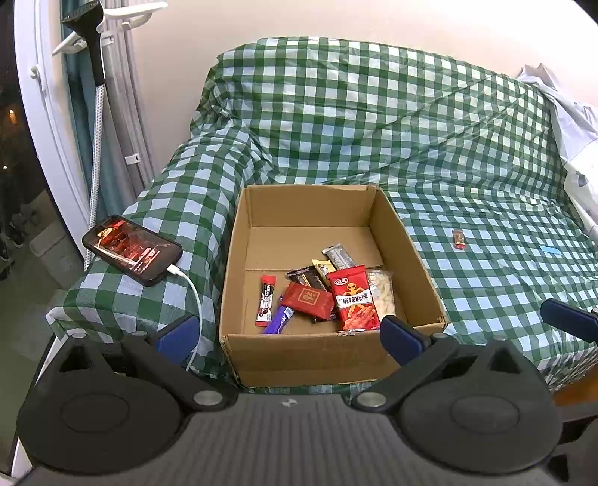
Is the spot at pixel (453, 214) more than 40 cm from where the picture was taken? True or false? True
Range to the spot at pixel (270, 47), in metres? Approximately 0.641 m
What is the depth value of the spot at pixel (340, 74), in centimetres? Approximately 66.7 cm
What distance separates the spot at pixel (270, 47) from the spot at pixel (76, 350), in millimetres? Approximately 838 mm
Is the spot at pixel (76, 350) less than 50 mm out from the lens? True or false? False
